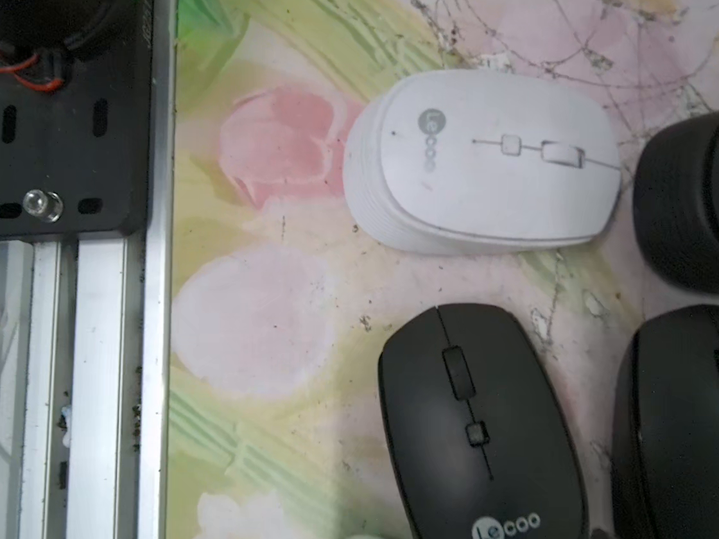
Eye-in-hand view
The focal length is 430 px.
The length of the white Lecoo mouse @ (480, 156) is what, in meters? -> The longest side of the white Lecoo mouse @ (480, 156) is approximately 0.10 m.
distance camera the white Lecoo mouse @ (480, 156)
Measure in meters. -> The depth of the white Lecoo mouse @ (480, 156) is 0.14 m.
